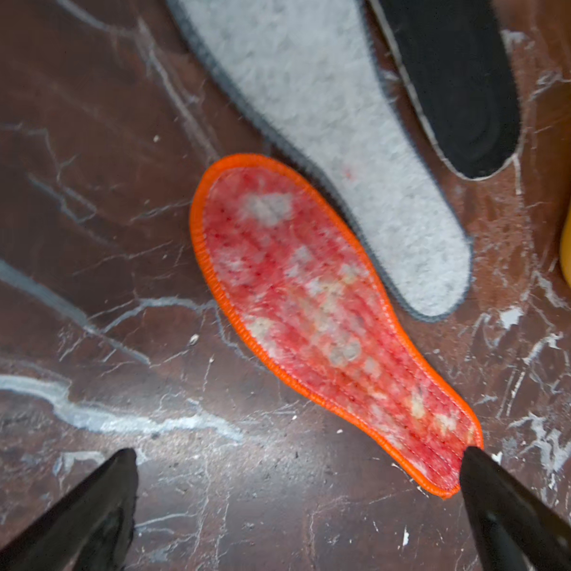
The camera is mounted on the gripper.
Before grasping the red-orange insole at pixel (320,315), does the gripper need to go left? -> no
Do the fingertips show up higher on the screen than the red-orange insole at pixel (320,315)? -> no
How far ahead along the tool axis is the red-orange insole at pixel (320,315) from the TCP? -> 7.6 centimeters
